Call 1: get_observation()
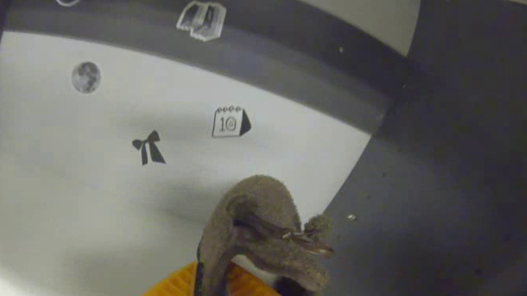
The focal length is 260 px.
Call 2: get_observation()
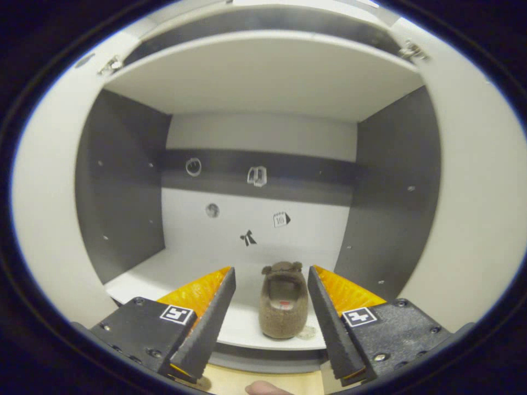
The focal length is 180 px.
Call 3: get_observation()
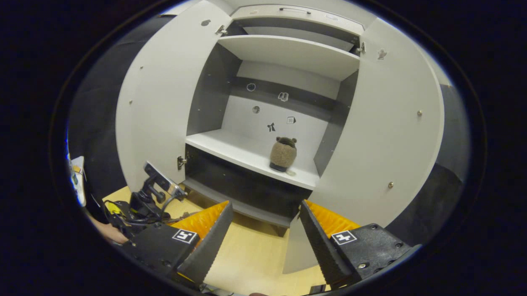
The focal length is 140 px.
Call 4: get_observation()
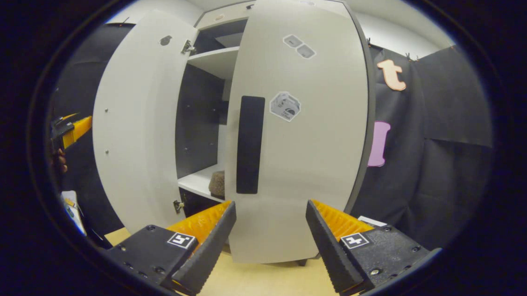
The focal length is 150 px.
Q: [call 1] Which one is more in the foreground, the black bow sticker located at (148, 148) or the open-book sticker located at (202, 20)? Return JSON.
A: {"value": "open-book sticker"}
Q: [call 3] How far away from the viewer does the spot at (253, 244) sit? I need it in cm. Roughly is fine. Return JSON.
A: {"value_cm": 39}
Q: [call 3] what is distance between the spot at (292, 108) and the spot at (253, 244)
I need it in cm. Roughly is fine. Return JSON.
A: {"value_cm": 67}
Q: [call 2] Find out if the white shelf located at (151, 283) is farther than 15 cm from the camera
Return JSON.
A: {"value": true}
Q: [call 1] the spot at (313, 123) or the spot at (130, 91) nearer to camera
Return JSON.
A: {"value": "spot at (130, 91)"}
